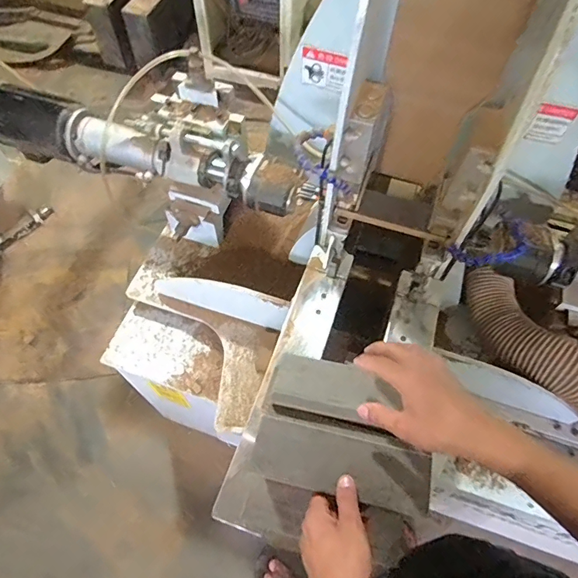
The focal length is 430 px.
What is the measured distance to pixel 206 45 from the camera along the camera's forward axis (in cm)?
187.6

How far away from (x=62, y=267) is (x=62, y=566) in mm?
1007

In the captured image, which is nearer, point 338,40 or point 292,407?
point 292,407

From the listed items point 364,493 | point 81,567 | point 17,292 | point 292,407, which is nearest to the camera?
point 364,493

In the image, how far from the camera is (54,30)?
6.943ft

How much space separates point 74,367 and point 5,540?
1.741 ft

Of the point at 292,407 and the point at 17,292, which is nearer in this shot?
the point at 292,407

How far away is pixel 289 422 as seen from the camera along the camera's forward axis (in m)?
0.518

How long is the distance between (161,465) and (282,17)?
1743 mm

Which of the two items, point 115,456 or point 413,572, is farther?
point 115,456

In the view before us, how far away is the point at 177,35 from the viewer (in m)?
1.868

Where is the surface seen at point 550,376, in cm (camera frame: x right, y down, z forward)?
(48.0, 16.0, 79.1)

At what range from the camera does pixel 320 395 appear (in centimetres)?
52.5

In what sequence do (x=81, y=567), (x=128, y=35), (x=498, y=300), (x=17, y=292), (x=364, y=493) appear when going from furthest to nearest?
(x=128, y=35) → (x=17, y=292) → (x=81, y=567) → (x=498, y=300) → (x=364, y=493)

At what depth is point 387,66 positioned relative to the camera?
2.207ft

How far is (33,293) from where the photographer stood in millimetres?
1587

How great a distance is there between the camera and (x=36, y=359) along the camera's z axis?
4.890 ft

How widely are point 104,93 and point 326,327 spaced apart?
2.041 metres

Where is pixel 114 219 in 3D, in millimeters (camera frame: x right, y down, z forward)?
(-717, -287, 1771)

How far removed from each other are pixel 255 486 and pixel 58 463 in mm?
1078

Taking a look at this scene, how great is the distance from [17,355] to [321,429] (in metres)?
1.382

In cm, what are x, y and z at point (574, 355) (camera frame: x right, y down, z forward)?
(51.5, 12.0, 77.6)

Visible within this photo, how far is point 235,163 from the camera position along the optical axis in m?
0.815
